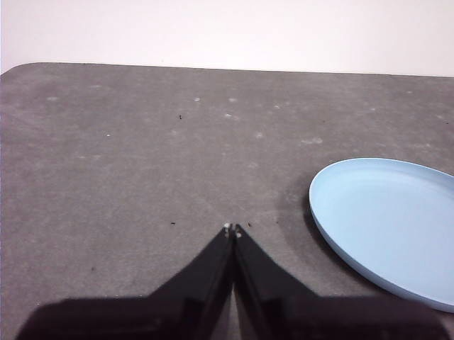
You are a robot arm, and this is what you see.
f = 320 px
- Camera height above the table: 0.21 m
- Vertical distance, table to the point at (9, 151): 0.00 m
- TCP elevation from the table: 0.12 m
